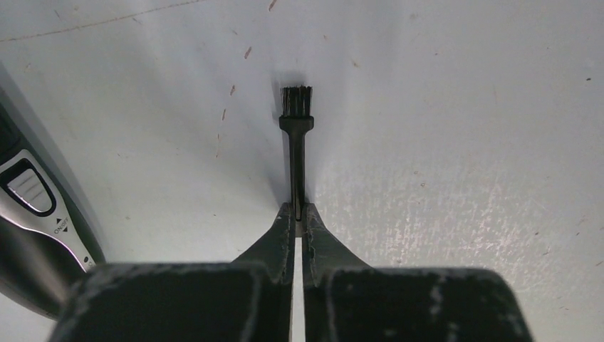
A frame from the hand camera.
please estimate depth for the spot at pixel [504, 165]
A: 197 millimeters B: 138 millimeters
B
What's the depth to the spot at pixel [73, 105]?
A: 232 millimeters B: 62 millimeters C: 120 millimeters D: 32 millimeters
C
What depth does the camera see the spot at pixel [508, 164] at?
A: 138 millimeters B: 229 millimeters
A
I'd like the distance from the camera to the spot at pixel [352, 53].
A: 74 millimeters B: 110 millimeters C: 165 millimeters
B
